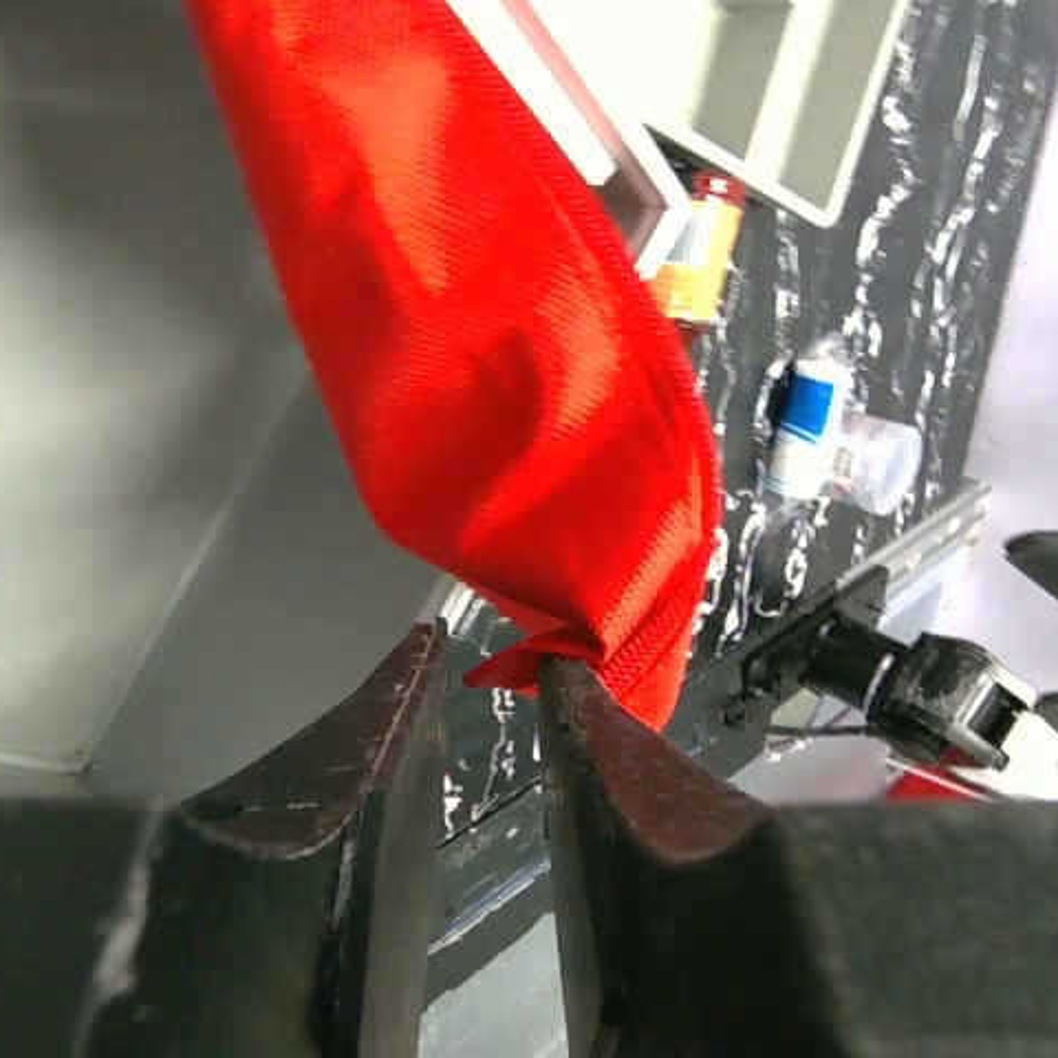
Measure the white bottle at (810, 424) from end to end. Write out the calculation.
True size: about 10.1 cm
Edge pixels: (794, 500), (830, 336)
Size in the image = sqrt((830 - 794)^2 + (500 - 336)^2) = 168 px
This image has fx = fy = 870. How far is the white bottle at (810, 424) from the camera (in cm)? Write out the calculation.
Distance from the camera = focal length * true size / size in the image = 870 * 10.1 / 168 = 52.3 cm
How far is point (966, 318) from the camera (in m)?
0.671
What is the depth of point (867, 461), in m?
0.536
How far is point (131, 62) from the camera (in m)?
0.235
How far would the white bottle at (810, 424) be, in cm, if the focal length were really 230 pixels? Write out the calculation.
Distance from the camera = focal length * true size / size in the image = 230 * 10.1 / 168 = 13.8 cm
